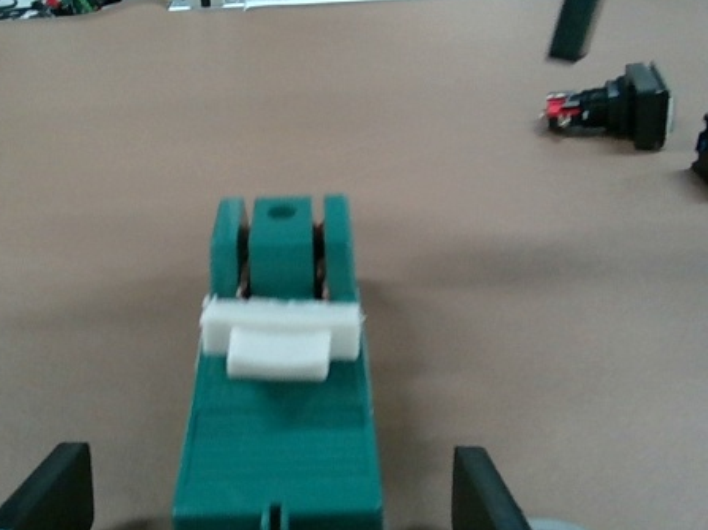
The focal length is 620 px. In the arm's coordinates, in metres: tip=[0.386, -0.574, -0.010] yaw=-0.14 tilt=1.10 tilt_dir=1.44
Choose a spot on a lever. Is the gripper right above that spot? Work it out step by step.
Lever: at (279, 336)
Spot straight below the gripper: (272, 480)
Offset right in the image ≈ 0.005 m
Offset up in the image ≈ 0.004 m
Image right, in the arm's axes = (cos(yaw), sin(yaw)) = (cos(-0.14), sin(-0.14)) = (0.990, -0.140)
Image up, in the arm's axes = (-sin(yaw), cos(yaw)) = (0.140, 0.990)
Move = offset right * image right + offset up * image up = 0.005 * (0.990, -0.140) + 0.004 * (0.140, 0.990) = (0.006, 0.003) m
Target = tip + move = (0.386, -0.574) + (0.006, 0.003) = (0.392, -0.571) m
Length of the move = sqrt(0.006^2 + 0.003^2) = 0.007 m
Lined up (within 0.02 m)? 0.007 < 0.02, so yes
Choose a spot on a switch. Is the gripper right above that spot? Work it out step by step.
Switch: at (279, 456)
Spot straight below the gripper: (272, 480)
Offset right in the image ≈ 0.005 m
Offset up in the image ≈ -0.020 m, after correcting for the viewing angle (in raw pixels, the point is above the landing spot)
Image right, in the arm's axes = (cos(yaw), sin(yaw)) = (cos(-0.14), sin(-0.14)) = (0.990, -0.140)
Image up, in the arm's axes = (-sin(yaw), cos(yaw)) = (0.140, 0.990)
Move = offset right * image right + offset up * image up = 0.005 * (0.990, -0.140) + (-0.020) * (0.140, 0.990) = (0.002, -0.021) m
Target = tip + move = (0.386, -0.574) + (0.002, -0.021) = (0.388, -0.595) m
Length of the move = sqrt(0.002^2 + (-0.021)^2) = 0.021 m
Lined up (within 0.02 m)? 0.021 >= 0.02, so no
